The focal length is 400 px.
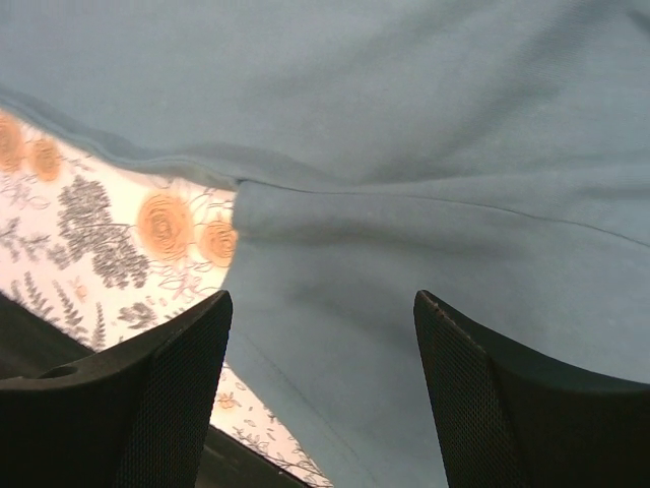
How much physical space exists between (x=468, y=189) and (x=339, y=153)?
0.199 ft

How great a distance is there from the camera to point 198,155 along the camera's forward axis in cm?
21.7

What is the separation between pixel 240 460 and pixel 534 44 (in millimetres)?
266

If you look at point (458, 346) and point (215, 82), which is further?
point (215, 82)

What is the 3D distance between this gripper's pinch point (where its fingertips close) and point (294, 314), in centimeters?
6.7

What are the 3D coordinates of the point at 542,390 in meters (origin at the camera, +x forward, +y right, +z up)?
(0.061, 0.034, -0.022)

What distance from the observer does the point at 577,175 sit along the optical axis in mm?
155

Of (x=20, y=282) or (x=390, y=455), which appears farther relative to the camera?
(x=20, y=282)

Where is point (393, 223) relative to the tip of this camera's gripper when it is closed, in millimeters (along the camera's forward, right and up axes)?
(35, 33, 31)

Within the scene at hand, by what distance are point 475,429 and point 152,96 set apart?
0.23 metres

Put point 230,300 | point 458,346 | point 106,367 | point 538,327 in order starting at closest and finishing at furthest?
1. point 106,367
2. point 458,346
3. point 230,300
4. point 538,327

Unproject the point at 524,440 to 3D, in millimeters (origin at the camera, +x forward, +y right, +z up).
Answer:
(67, 34, -32)

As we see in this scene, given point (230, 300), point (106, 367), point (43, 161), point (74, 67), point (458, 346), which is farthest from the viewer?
point (43, 161)

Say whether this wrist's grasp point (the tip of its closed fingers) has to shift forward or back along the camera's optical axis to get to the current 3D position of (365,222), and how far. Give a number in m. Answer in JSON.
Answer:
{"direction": "forward", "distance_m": 0.040}

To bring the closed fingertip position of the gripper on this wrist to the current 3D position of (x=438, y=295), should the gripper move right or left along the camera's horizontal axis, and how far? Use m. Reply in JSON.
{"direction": "right", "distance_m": 0.053}

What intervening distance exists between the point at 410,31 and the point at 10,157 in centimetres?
27.8

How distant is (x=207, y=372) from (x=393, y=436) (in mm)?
124

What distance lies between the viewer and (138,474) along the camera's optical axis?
3.08 inches

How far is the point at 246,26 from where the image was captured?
194 millimetres

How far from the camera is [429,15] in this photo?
16.4 cm

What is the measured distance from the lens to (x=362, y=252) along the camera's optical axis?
19.3cm

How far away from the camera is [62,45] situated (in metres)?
0.24

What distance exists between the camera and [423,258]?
18.2 cm

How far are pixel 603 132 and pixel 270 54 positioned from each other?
0.484 ft

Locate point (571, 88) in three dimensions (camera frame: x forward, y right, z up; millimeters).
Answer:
(151, 94, 61)

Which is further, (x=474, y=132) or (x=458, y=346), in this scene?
(x=474, y=132)

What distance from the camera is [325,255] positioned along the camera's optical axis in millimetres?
200
